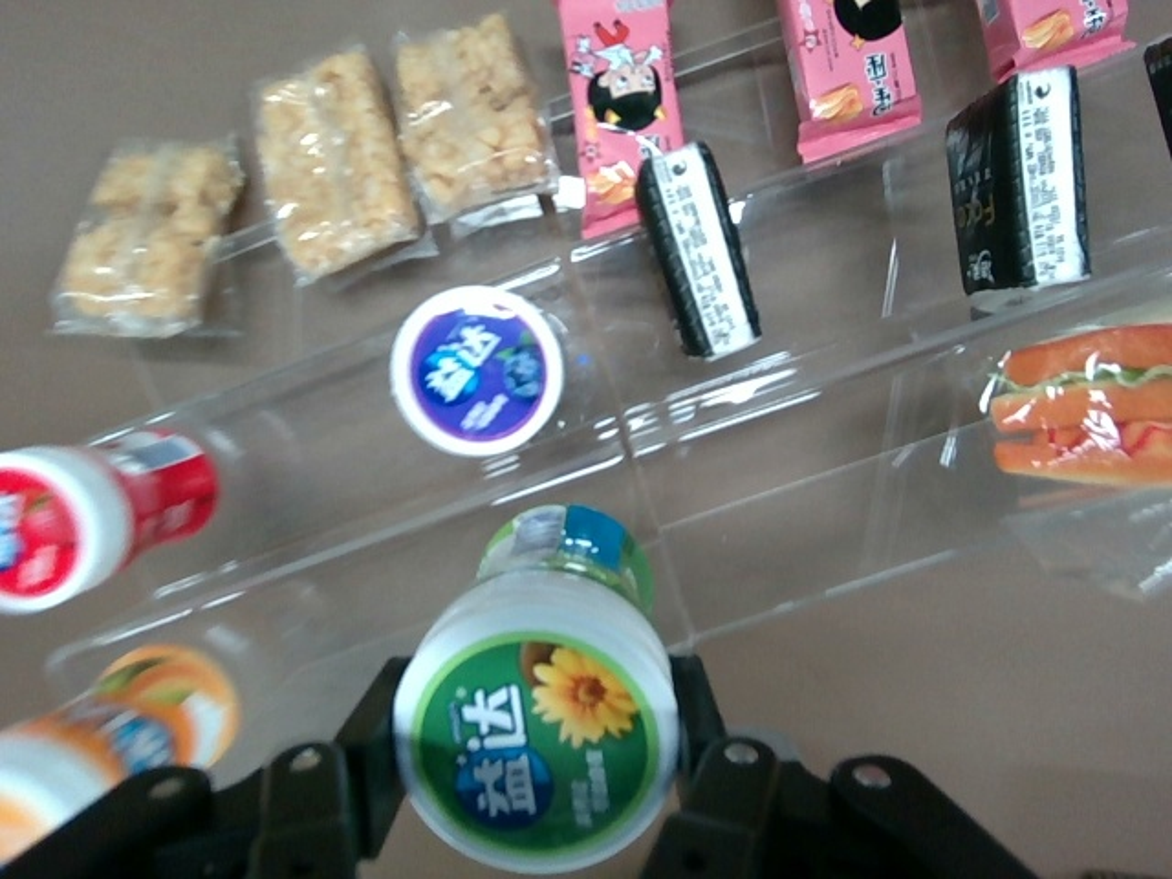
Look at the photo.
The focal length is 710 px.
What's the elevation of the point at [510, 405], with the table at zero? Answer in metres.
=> It's 0.170m up.
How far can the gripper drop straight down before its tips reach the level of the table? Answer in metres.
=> The tips are 0.250m up.
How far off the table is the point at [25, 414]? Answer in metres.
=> Its height is 0.000m.
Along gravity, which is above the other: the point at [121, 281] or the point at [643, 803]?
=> It's the point at [643, 803].
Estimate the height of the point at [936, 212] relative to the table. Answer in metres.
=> Its height is 0.000m.
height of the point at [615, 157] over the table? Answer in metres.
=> It's 0.065m up.
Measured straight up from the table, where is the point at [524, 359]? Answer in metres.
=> It's 0.170m up.
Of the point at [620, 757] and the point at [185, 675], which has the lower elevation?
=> The point at [185, 675] is lower.
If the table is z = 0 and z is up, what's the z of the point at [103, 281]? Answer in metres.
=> It's 0.054m up.
